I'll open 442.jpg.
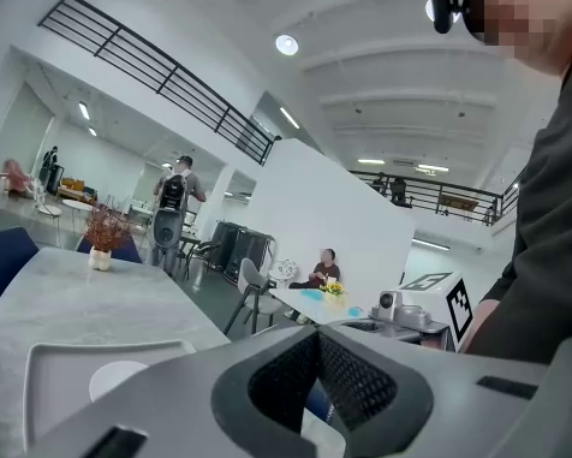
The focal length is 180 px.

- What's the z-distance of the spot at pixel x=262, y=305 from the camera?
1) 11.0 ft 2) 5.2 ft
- 2) 5.2 ft
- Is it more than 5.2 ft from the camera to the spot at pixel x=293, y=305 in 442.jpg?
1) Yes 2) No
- 2) No
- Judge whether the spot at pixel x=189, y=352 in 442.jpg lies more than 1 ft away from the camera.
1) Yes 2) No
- 1) Yes
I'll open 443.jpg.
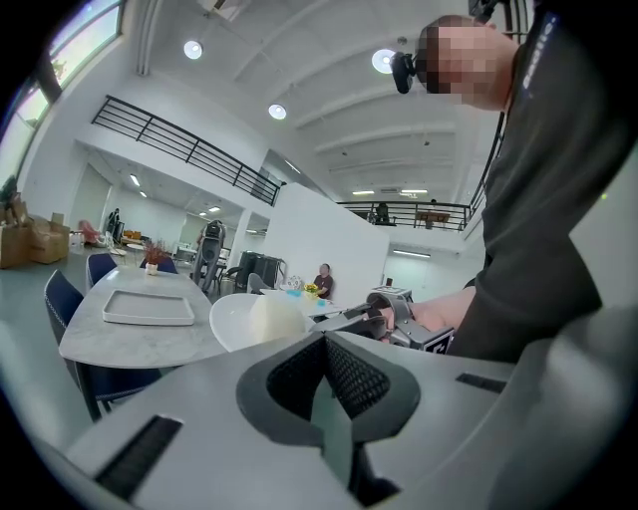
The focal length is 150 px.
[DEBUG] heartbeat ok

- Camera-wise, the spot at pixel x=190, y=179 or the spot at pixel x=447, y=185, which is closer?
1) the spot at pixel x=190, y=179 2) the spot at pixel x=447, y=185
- 1) the spot at pixel x=190, y=179
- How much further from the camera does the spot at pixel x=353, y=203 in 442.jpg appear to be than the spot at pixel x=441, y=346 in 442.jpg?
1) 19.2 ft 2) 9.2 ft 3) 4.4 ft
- 2) 9.2 ft
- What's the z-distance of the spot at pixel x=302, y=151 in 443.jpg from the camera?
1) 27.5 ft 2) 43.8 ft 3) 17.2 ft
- 3) 17.2 ft
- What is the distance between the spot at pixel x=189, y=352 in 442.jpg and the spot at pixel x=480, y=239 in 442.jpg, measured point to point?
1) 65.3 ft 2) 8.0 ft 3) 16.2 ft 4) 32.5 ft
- 3) 16.2 ft
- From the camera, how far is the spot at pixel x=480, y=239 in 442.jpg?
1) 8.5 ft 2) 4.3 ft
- 1) 8.5 ft
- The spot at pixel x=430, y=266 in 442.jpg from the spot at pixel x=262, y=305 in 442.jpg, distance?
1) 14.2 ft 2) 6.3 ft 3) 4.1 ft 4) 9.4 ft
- 1) 14.2 ft
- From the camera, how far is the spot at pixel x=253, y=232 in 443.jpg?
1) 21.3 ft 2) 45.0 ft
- 1) 21.3 ft
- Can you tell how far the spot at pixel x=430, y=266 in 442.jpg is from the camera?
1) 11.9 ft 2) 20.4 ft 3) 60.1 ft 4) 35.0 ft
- 1) 11.9 ft
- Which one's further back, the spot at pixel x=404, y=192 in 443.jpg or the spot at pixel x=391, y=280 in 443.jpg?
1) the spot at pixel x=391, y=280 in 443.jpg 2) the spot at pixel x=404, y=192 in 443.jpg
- 2) the spot at pixel x=404, y=192 in 443.jpg
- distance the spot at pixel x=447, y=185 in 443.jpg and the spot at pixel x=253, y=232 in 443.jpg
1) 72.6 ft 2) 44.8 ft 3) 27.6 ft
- 3) 27.6 ft
